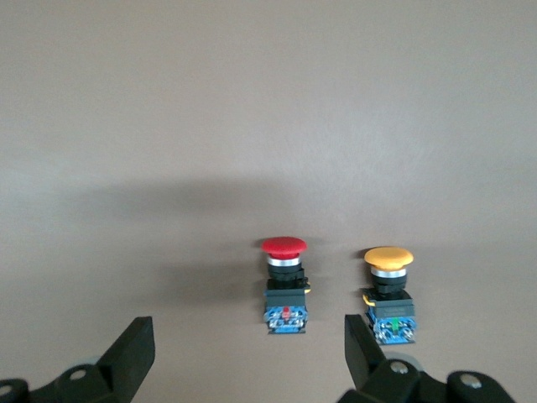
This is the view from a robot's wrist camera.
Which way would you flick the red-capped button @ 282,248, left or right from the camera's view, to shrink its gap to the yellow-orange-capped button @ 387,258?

right

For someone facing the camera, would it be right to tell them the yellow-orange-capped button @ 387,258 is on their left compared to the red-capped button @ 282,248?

yes

